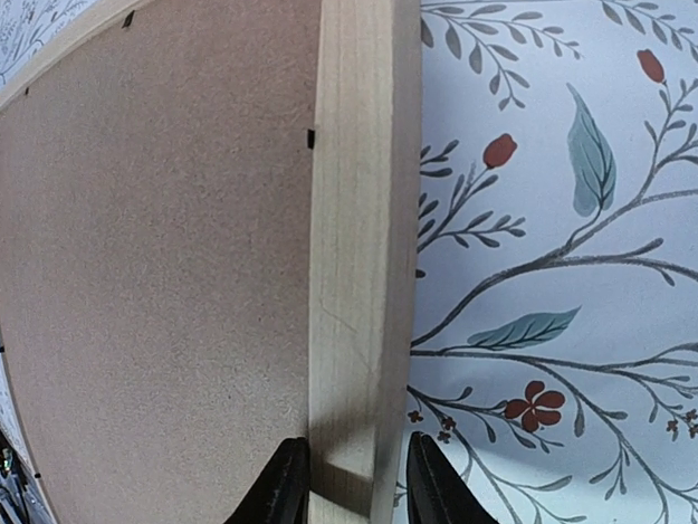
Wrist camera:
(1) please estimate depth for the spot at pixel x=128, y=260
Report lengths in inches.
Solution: 5.2 inches.
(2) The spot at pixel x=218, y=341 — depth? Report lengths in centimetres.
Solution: 11.5 centimetres.
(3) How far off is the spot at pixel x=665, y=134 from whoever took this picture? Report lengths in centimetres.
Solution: 6.9 centimetres.
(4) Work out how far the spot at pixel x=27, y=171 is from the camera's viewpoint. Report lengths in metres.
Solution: 0.174 metres.
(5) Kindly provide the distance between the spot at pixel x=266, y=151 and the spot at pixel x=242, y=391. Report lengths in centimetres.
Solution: 7.4 centimetres.
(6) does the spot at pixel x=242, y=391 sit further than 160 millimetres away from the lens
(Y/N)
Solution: N.
